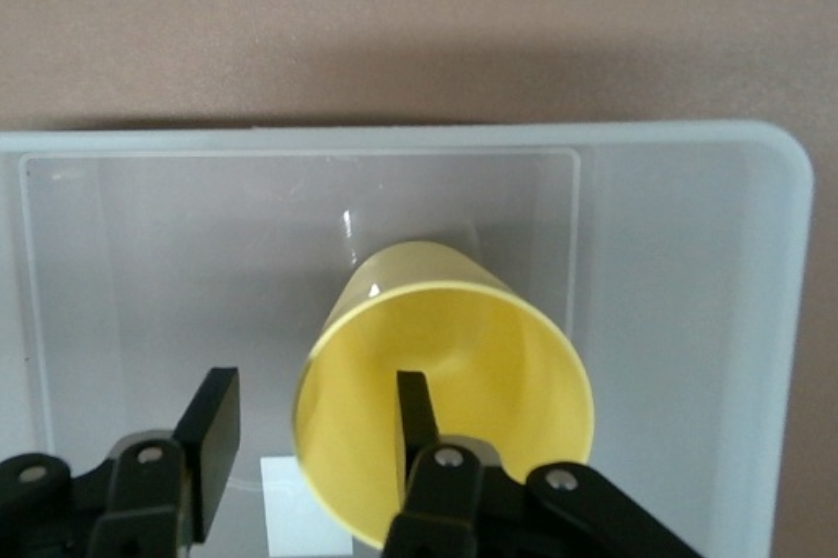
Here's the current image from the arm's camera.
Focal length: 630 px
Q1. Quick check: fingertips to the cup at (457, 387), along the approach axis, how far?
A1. approximately 0.066 metres

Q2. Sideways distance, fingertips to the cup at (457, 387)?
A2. 0.048 metres to the right

